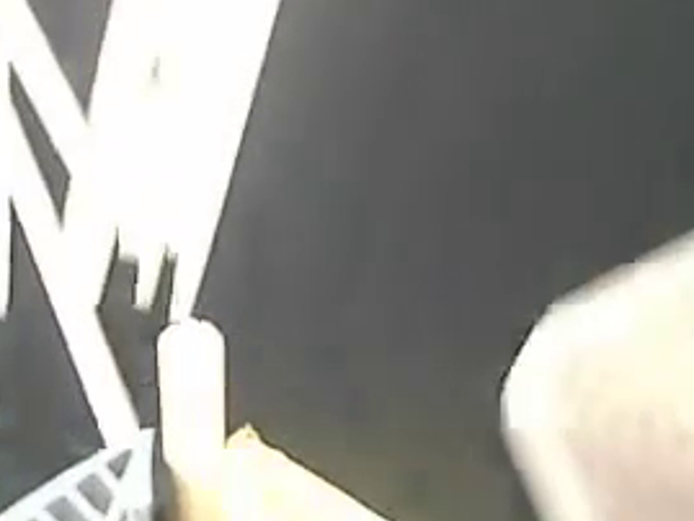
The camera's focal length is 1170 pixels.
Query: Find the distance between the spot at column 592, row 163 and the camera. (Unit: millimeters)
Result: Roughly 307 millimeters from the viewpoint.
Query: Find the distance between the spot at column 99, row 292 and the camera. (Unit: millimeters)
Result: Roughly 281 millimeters from the viewpoint.
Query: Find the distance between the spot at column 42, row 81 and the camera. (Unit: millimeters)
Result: Roughly 279 millimeters from the viewpoint.
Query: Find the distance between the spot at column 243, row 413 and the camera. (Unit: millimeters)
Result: Roughly 287 millimeters from the viewpoint.
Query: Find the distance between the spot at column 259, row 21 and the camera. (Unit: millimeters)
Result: Roughly 289 millimeters from the viewpoint.
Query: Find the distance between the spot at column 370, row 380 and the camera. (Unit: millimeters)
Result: Roughly 295 millimeters from the viewpoint.
